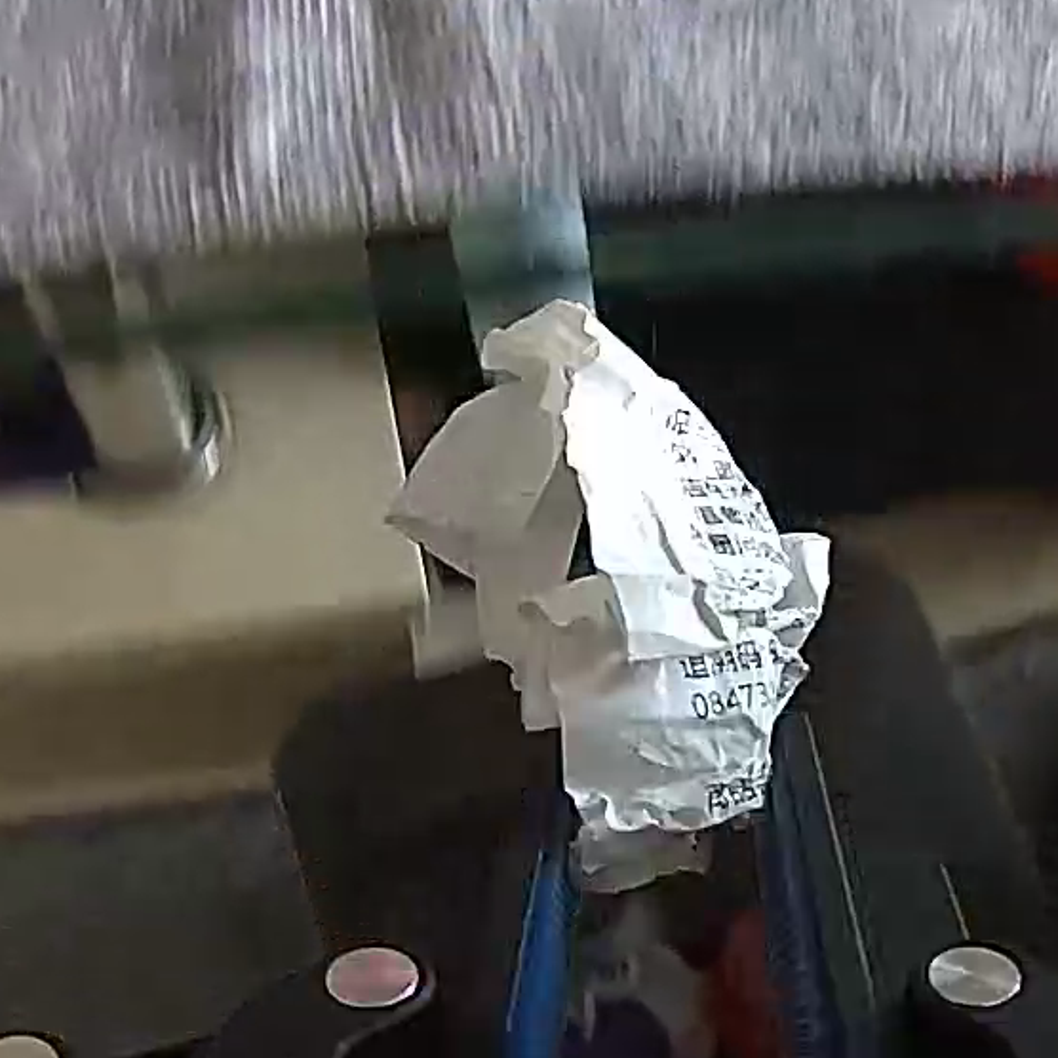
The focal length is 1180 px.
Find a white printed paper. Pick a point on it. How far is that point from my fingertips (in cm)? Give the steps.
Where the fingertips would meet: at (677, 766), depth ≈ 13.1 cm
White printed paper: at (657, 665), depth ≈ 10.7 cm
Ahead = object depth − fingertip depth = 10.7 − 13.1 = -2.4 cm
Right of the fingertips ≈ -0.2 cm
Down from the fingertips ≈ -1.6 cm
Distance = √(ahead² + right² + down²) = √((-2.4)² + (-0.2)² + (-1.6)²) = 2.9 cm
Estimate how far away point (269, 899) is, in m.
0.47
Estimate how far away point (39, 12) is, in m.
0.20
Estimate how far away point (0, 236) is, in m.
0.17
